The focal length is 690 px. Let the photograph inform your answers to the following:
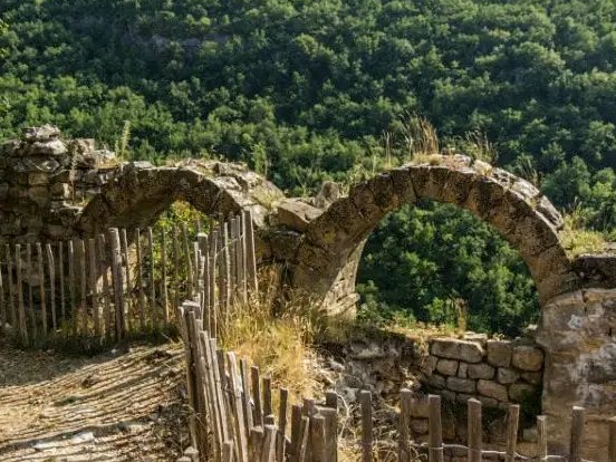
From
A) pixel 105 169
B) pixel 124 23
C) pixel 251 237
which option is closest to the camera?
pixel 251 237

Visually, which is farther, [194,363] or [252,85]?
[252,85]

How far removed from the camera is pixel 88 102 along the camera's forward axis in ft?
62.8

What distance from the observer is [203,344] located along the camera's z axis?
3.97 m

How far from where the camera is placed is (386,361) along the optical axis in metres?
7.66

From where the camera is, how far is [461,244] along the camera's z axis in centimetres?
1334

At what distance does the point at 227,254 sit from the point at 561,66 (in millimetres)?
14761

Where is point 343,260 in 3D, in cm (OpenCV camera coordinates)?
(41, 35, 815)

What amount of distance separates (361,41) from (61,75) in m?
9.29

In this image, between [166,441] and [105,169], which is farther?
[105,169]

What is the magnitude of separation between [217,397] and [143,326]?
4.00 m

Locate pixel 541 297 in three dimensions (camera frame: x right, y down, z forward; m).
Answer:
(2.31, 0.65, 6.88)

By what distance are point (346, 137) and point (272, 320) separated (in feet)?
36.8

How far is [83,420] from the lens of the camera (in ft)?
18.1

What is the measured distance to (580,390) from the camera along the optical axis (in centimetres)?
670

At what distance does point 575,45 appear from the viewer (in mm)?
19608

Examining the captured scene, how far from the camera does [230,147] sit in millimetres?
16911

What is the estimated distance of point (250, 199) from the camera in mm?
8492

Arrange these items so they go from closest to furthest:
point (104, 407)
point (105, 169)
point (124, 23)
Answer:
point (104, 407)
point (105, 169)
point (124, 23)

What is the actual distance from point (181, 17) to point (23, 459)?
2146 centimetres

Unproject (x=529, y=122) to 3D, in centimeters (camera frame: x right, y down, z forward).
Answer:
(524, -258, 1639)

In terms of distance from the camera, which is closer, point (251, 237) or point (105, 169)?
point (251, 237)

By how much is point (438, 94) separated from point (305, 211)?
1129 centimetres
